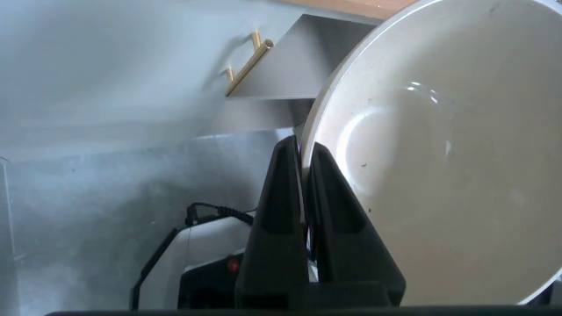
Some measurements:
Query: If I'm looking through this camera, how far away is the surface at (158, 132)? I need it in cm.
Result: 59.6 cm
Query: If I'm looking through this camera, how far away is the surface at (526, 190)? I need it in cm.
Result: 14.3 cm
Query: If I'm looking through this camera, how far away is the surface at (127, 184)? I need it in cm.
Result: 82.5 cm
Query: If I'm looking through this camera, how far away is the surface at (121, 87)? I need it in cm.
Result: 33.6 cm
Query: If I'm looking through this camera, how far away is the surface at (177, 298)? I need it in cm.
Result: 66.1 cm
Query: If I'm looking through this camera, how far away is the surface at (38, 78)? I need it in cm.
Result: 26.7 cm
